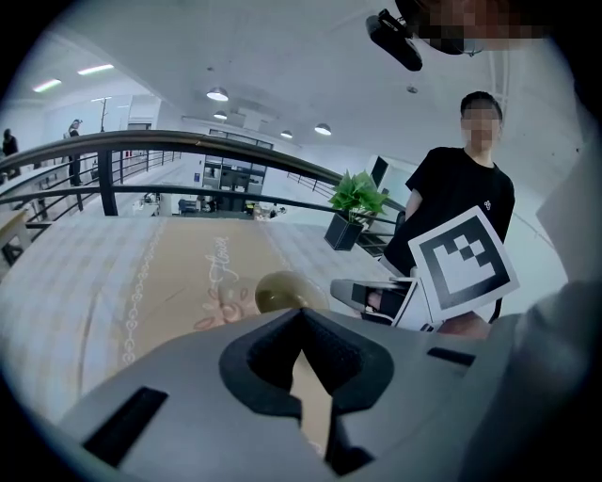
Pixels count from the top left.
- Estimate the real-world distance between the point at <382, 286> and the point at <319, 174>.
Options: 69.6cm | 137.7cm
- 69.6cm
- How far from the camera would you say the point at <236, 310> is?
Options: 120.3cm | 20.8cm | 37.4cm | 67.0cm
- 20.8cm
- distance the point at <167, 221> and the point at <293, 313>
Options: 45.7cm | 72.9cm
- 45.7cm
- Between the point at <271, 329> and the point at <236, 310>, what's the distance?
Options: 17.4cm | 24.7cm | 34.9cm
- 17.4cm
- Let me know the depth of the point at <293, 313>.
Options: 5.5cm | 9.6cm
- 9.6cm
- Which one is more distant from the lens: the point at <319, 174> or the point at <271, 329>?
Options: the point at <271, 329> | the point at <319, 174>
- the point at <319, 174>
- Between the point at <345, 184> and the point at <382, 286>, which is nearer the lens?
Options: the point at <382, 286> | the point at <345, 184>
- the point at <382, 286>
